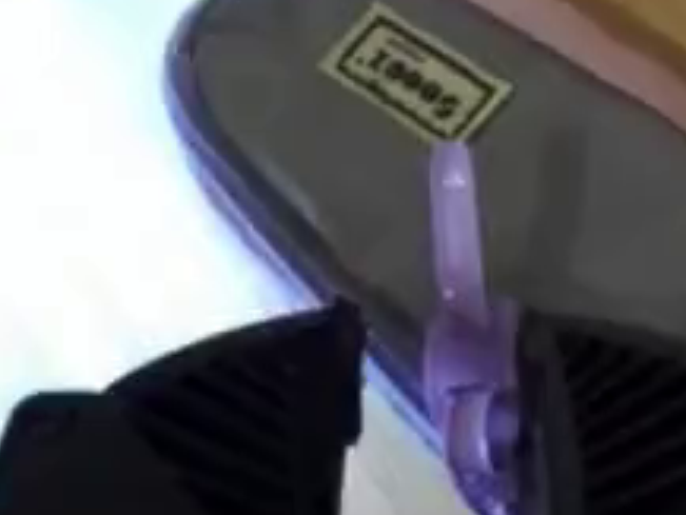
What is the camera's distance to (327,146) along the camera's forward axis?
23.6 centimetres

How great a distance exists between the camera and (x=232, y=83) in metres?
0.243

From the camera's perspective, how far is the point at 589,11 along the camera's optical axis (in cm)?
28.1

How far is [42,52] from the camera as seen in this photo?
405 millimetres

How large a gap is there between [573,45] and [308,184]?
71mm

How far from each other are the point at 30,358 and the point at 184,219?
0.099 m

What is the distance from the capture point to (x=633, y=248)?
0.224 meters

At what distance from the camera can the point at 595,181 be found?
0.230 m

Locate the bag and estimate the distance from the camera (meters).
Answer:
(674, 301), 0.219 meters

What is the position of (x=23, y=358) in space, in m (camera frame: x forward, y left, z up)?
(0.437, 0.117, -0.037)

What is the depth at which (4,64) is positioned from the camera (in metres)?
0.419

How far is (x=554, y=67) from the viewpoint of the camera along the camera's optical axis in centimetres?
24.8

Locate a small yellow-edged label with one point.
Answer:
(415, 77)

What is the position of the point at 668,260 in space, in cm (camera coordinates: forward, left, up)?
(22.2, -6.4, -0.1)
